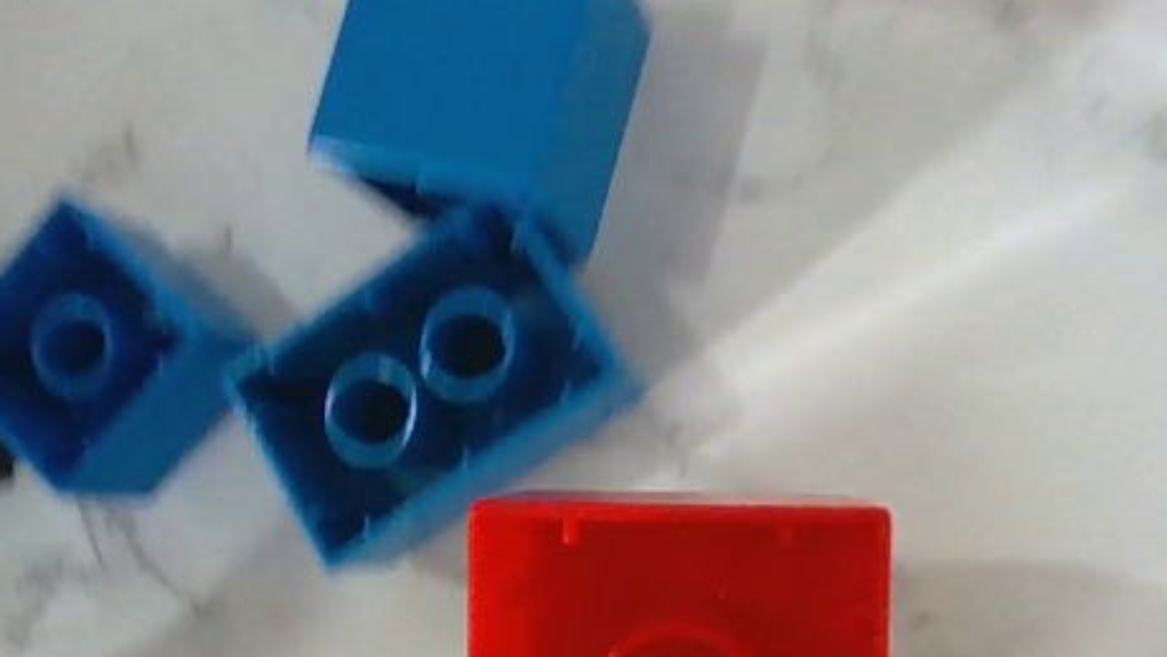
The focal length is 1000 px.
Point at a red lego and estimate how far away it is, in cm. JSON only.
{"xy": [683, 653], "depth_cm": 7.1}
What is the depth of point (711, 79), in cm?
15.3
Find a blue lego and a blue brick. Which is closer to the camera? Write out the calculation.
Blue lego: at (92, 353), depth ≈ 14.6 cm
Blue brick: at (493, 41), depth ≈ 12.5 cm
Depths: 12.5 < 14.6
Closer to the camera: blue brick
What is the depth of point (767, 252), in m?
0.149
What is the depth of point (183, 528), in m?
0.160
